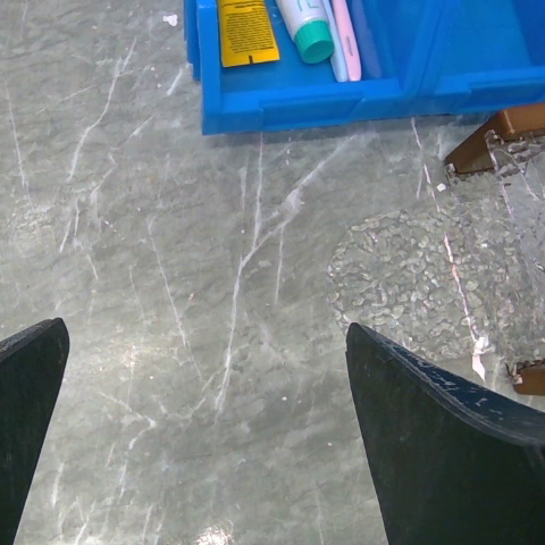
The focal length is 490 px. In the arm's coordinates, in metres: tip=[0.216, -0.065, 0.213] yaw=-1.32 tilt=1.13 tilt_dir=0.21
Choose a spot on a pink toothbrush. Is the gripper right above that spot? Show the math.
Pink toothbrush: pixel (354, 53)
Where the gripper would land: (190, 369)
Offset right in the picture ≈ 0.123 m
Offset up in the picture ≈ 0.248 m
Picture right, in the arm's axes = (cos(yaw), sin(yaw)) = (cos(-1.32), sin(-1.32)) = (0.248, -0.969)
Picture up, in the arm's axes = (-sin(yaw), cos(yaw)) = (0.969, 0.248)
Move = offset right × picture right + offset up × picture up = 0.123 × (0.248, -0.969) + 0.248 × (0.969, 0.248) = (0.271, -0.058) m
New position = tip + move = (0.216, -0.065) + (0.271, -0.058) = (0.487, -0.123) m
Length of the move = √(0.271² + (-0.058)²) = 0.277 m
Lined up (within 0.02 m)? 0.277 ≥ 0.02, so no
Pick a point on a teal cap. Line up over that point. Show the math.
Teal cap: pixel (315, 39)
Where the gripper would land: (190, 369)
Offset right in the picture ≈ 0.087 m
Offset up in the picture ≈ 0.247 m
Picture right, in the arm's axes = (cos(yaw), sin(yaw)) = (cos(-1.32), sin(-1.32)) = (0.248, -0.969)
Picture up, in the arm's axes = (-sin(yaw), cos(yaw)) = (0.969, 0.248)
Move = offset right × picture right + offset up × picture up = 0.087 × (0.248, -0.969) + 0.247 × (0.969, 0.248) = (0.261, -0.023) m
New position = tip + move = (0.216, -0.065) + (0.261, -0.023) = (0.477, -0.088) m
Length of the move = √(0.261² + (-0.023)²) = 0.262 m
Already lined up (within 0.02 m)? 0.262 ≥ 0.02, so no
